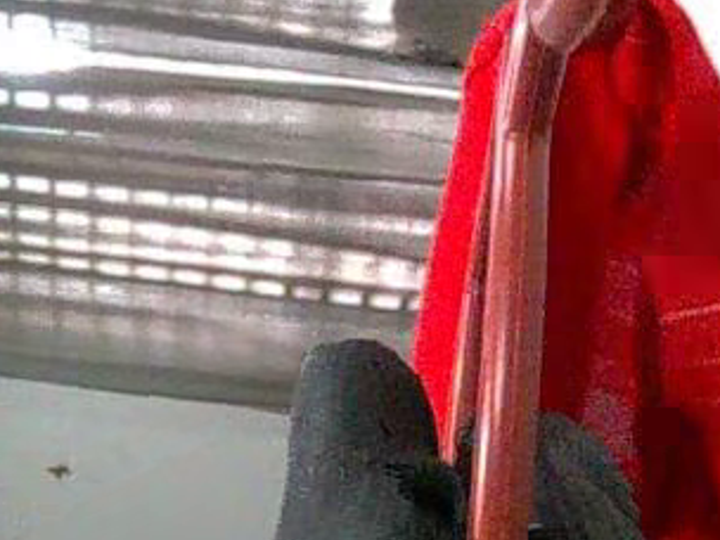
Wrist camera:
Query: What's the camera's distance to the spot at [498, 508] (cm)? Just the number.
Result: 6.1
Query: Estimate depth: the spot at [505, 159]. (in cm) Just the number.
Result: 7.0
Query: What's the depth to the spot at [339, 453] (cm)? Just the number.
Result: 7.1
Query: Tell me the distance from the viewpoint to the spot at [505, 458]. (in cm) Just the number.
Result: 6.2
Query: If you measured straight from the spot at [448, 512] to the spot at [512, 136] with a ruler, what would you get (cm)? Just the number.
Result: 2.8
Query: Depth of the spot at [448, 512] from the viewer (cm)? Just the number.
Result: 6.5
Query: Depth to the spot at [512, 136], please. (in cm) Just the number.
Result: 7.0
